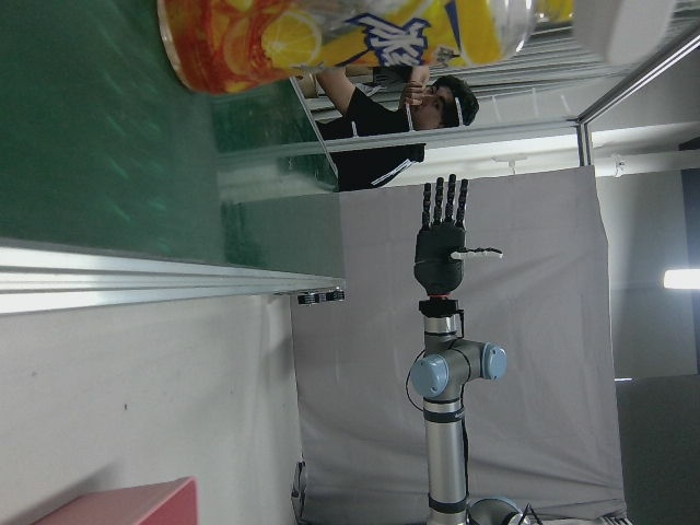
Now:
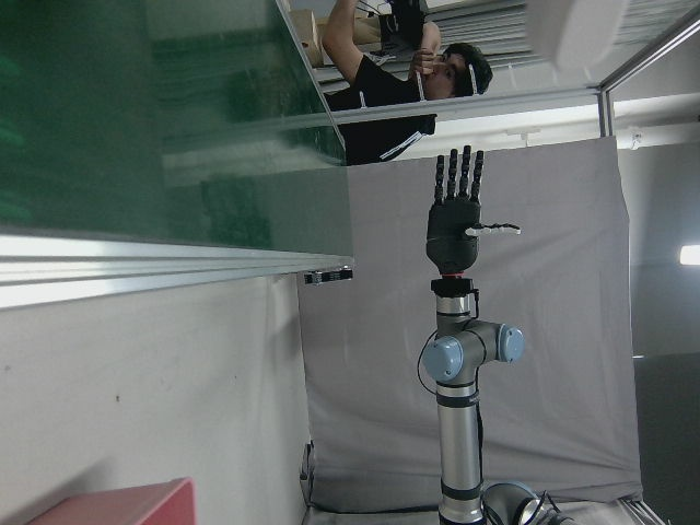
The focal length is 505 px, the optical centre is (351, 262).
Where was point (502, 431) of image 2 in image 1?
[488, 448]
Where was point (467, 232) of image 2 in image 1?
[452, 255]
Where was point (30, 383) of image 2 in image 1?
[52, 388]
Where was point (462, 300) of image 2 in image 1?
[448, 320]
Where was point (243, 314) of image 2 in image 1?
[239, 332]
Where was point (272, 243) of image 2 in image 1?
[272, 263]
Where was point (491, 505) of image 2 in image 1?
[477, 519]
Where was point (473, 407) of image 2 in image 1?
[458, 423]
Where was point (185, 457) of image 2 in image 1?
[184, 466]
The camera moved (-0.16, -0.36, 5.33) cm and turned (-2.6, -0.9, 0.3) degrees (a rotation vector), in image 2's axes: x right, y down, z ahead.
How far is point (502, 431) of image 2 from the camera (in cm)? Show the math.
Match in image 1: (488, 448)
Lens distortion: small
Without the rotation = (488, 448) rotated by (2.6, 0.9, -0.3) degrees = (495, 422)
Disparity in y = 422 - 431 = -9 px, too small to triangulate
Depth: about 141.2 cm
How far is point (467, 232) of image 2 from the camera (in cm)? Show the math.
Match in image 1: (452, 255)
Lens distortion: small
Without the rotation = (452, 255) rotated by (2.6, 0.9, -0.3) degrees = (460, 231)
Disparity in x = 460 - 467 = -7 px, too small to triangulate
Depth: about 106.4 cm
